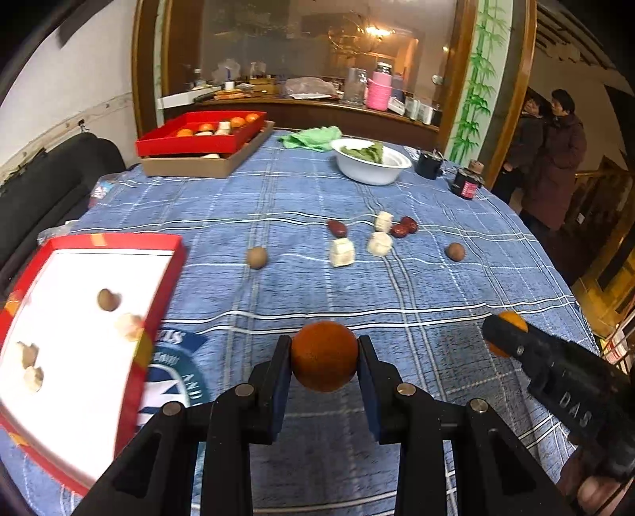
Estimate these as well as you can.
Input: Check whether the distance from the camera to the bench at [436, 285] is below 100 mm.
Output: no
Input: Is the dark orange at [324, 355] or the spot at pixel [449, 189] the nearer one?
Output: the dark orange at [324, 355]
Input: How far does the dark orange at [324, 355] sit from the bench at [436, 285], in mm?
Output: about 204 mm
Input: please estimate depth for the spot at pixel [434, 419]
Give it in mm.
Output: about 62 mm
